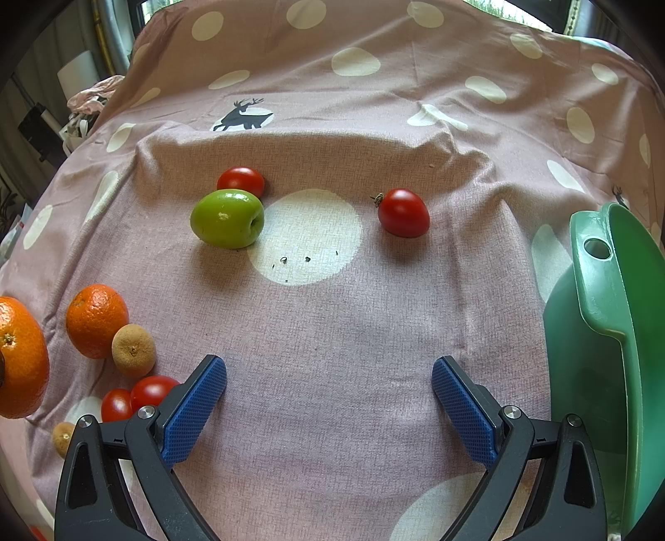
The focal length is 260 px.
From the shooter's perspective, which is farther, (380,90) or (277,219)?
(380,90)

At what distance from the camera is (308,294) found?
12.9cm

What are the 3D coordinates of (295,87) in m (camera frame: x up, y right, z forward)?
(0.246, -0.044, 0.247)

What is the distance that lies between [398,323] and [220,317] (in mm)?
90

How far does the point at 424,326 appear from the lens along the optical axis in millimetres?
118

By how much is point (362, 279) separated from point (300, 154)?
9.4 centimetres

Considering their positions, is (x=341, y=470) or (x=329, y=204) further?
(x=329, y=204)

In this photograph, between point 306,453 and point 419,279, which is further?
point 419,279

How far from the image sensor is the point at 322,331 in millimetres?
120

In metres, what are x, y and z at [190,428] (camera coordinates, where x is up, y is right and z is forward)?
(-0.050, -0.050, 0.070)

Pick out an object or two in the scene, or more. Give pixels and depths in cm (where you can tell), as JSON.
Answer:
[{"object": "brown fruit", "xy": [133, 351], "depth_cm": 9.4}, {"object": "green basin", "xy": [615, 316]}]

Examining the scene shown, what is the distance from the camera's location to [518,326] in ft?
0.302

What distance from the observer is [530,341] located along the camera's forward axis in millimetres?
85

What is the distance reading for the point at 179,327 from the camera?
4.70 inches

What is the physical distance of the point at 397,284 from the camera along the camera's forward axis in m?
0.132

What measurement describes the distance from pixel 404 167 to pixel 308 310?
4.29 inches

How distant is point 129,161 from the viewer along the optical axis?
145 mm

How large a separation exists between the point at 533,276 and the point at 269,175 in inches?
6.73
